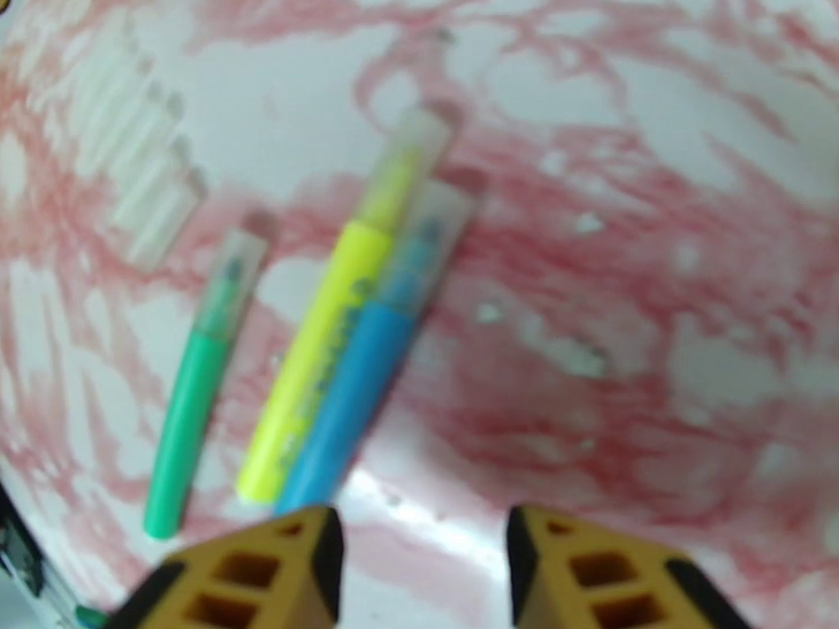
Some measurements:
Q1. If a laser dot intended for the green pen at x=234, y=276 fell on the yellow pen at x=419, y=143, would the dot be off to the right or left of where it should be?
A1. Right.

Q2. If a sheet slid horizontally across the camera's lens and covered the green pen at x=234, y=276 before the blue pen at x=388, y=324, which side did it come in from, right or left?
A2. Left.

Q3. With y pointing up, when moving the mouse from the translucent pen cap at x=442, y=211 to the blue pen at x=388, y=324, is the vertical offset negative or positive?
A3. Negative.

